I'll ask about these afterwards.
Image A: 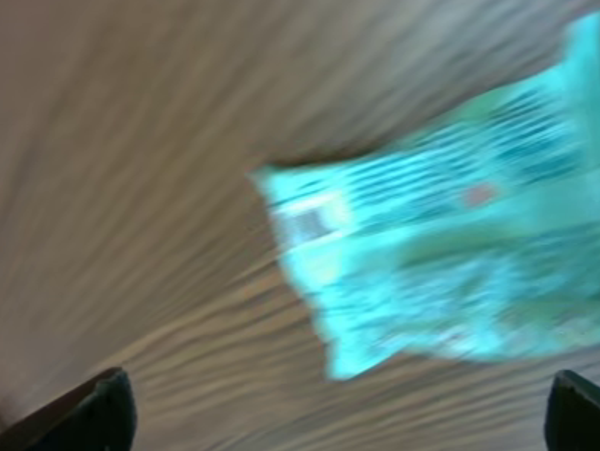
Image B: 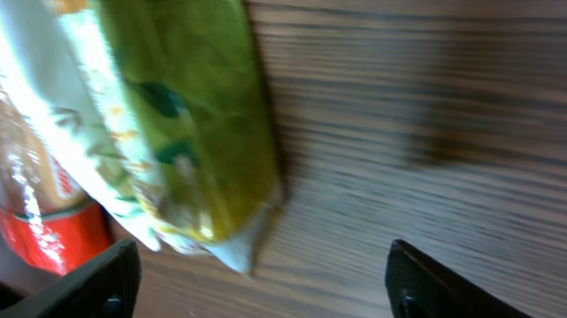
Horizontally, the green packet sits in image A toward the right.
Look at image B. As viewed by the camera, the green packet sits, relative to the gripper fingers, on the left.
